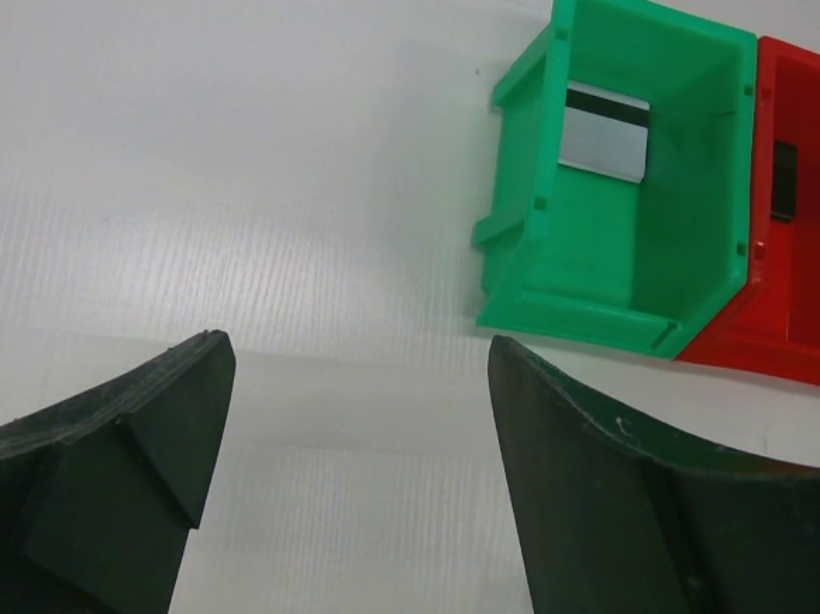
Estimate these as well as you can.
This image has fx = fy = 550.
How far off is the green bin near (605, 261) from the hand's fingertips?
1: 17 cm
2: 25 cm
Answer:
2
